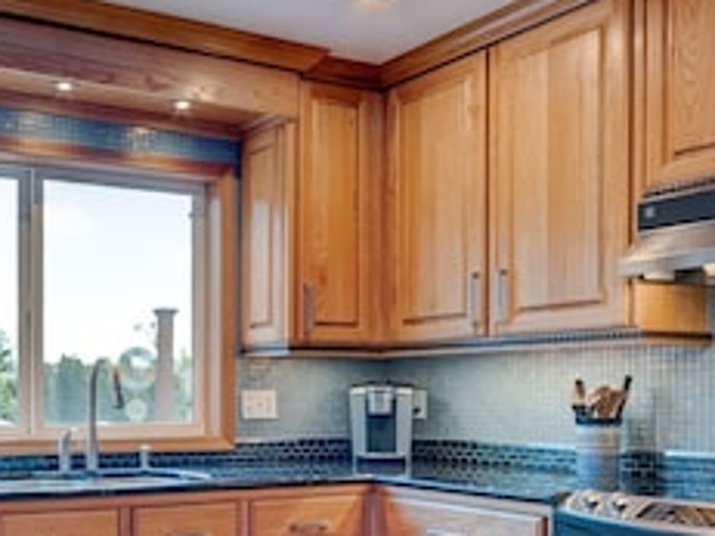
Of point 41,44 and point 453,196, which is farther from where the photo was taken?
point 453,196

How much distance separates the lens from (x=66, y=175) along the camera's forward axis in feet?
11.6

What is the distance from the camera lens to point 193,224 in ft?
12.7

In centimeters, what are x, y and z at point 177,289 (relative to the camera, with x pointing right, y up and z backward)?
(-71, -8, -380)

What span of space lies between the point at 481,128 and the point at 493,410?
3.38 feet

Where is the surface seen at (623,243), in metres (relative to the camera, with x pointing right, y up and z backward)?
(0.74, 0.05, -3.15)

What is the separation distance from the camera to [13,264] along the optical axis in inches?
133

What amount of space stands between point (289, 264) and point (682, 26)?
4.55 ft

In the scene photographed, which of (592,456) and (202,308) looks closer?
(592,456)

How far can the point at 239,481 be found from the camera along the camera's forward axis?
3.06 meters

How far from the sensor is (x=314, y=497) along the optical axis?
3204 millimetres

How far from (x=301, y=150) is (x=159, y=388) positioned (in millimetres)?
1042

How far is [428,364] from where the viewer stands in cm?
411

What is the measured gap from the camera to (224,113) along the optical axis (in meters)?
3.73

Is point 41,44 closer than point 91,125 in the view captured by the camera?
Yes

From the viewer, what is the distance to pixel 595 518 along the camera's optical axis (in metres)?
2.68

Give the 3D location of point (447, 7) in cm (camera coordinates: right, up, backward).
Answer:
(25, 83, -348)

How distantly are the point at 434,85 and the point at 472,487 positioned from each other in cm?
152

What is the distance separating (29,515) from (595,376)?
1.97 meters

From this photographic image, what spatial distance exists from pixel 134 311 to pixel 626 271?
5.57 feet

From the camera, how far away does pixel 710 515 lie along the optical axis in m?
2.52
